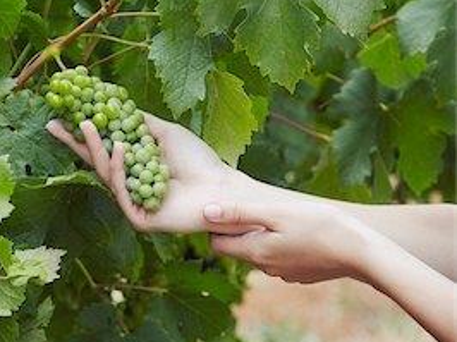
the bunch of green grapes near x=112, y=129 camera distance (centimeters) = 141.1
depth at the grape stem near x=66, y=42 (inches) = 58.8
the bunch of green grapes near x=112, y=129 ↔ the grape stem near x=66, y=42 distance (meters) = 0.115
